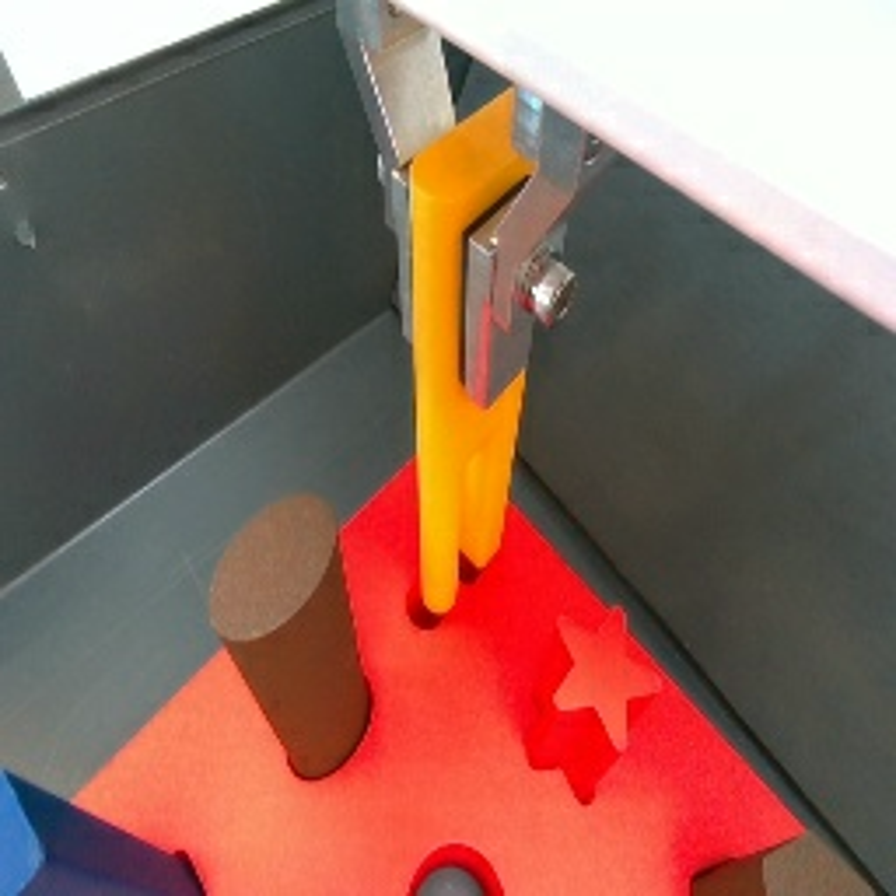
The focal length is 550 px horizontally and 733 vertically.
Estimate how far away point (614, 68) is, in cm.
7.1
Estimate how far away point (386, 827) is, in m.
0.196
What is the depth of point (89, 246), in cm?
25.7
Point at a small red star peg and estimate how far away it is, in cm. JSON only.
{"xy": [589, 691], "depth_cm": 16.9}
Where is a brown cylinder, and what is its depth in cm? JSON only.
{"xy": [281, 607], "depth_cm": 12.6}
